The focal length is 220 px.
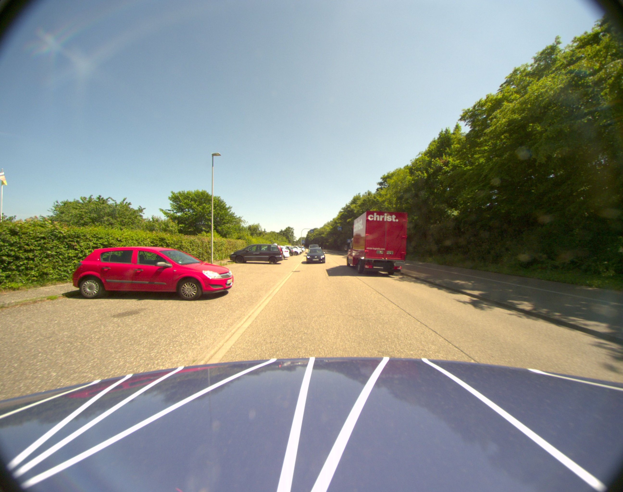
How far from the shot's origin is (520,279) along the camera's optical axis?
395 inches

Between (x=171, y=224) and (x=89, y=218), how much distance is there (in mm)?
9772

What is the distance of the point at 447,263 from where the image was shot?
16014 mm

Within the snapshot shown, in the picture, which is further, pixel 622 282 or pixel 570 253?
pixel 570 253

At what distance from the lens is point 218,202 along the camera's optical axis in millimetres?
32638

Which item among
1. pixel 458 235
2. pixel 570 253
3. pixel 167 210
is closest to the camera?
pixel 570 253

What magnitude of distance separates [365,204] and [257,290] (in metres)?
36.0

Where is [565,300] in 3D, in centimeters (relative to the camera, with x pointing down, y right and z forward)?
(162, 793, 685)

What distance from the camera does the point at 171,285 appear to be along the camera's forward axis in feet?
19.4

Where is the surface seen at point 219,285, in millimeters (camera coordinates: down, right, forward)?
(1069, -2677, 6274)

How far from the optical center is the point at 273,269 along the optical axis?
1613 centimetres

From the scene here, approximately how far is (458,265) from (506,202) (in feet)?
16.0

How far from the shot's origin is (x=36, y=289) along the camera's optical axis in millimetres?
6677

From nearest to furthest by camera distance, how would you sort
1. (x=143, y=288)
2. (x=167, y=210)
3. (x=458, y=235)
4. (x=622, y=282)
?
1. (x=143, y=288)
2. (x=622, y=282)
3. (x=458, y=235)
4. (x=167, y=210)

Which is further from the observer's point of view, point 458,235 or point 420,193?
point 420,193

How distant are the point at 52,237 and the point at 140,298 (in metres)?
3.68

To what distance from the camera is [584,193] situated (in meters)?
9.07

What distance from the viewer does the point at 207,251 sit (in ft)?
56.8

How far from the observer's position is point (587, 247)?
8.77 meters

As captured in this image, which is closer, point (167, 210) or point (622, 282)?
point (622, 282)

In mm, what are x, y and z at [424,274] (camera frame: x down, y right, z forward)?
(1588, 6895, 13537)

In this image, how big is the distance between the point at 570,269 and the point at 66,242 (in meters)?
19.8

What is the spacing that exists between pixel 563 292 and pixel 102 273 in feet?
48.8
